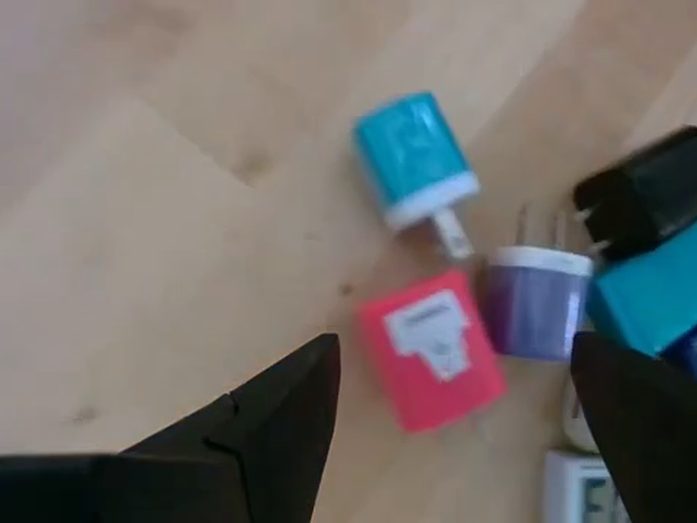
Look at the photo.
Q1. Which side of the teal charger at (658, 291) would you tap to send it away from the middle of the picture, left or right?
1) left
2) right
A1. 1)

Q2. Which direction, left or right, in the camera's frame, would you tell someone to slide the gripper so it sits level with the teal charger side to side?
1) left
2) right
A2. 2)

